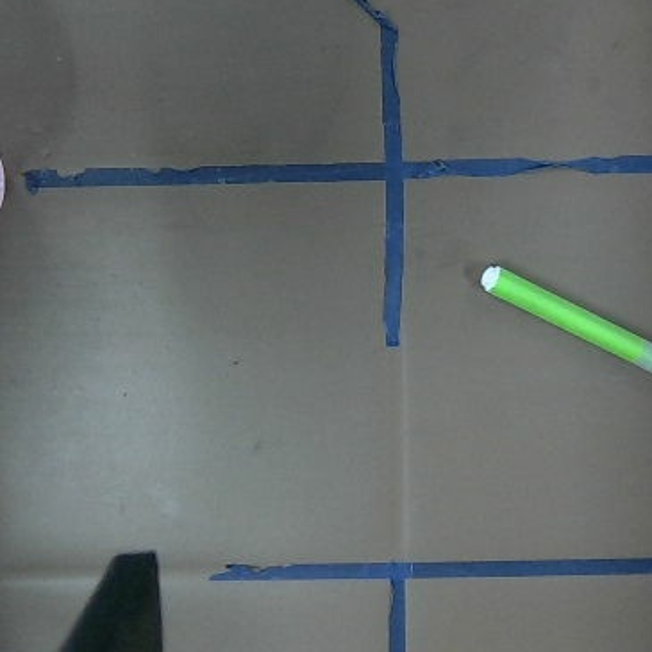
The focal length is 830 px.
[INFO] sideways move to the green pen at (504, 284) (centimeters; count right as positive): 7.5
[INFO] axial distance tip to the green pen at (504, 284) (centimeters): 30.5
